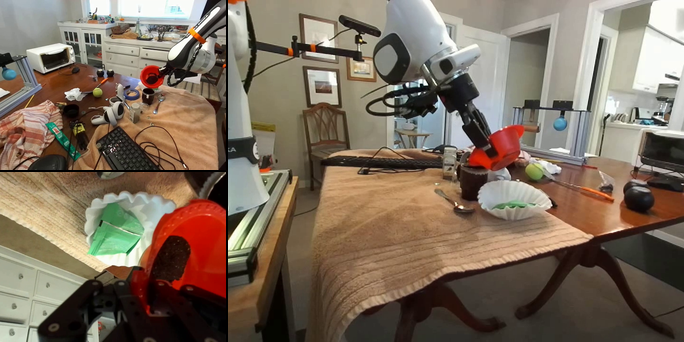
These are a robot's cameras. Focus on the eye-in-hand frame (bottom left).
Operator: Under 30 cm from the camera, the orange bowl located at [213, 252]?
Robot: yes
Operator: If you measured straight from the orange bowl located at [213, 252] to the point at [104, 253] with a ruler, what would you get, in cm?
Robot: 16.2
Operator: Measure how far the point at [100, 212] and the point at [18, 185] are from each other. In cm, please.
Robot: 11.0
